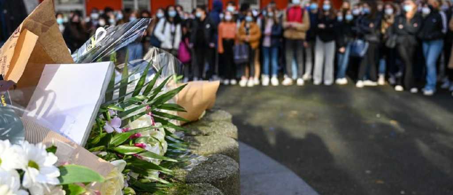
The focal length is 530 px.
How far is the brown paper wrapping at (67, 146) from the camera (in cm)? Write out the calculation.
Edges: (21, 120), (109, 172)
True size ≈ 32.1 cm
Size in the image = sqrt((109 - 21)^2 + (172 - 120)^2) = 102 px
Depth = focal length * true size / size in the image = 530 * 32.1 / 102 = 166.8 cm
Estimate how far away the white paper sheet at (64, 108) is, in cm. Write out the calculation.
Edges: (110, 61), (75, 142)
True size ≈ 30.1 cm
Size in the image = sqrt((110 - 75)^2 + (142 - 61)^2) = 88 px
Depth = focal length * true size / size in the image = 530 * 30.1 / 88 = 181.3 cm
